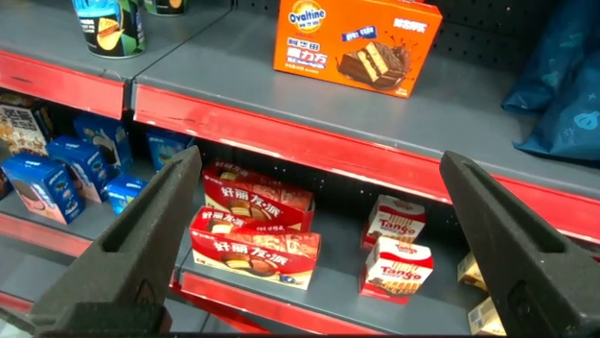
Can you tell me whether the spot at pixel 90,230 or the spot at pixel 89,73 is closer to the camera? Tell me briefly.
The spot at pixel 89,73 is nearer.

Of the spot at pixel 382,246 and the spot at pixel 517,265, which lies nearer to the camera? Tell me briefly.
The spot at pixel 517,265, by the look of it.

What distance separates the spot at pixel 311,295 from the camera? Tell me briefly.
Roughly 61 cm.

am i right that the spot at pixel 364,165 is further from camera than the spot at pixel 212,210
No

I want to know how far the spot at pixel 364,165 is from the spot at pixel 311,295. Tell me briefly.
I get 39 cm.

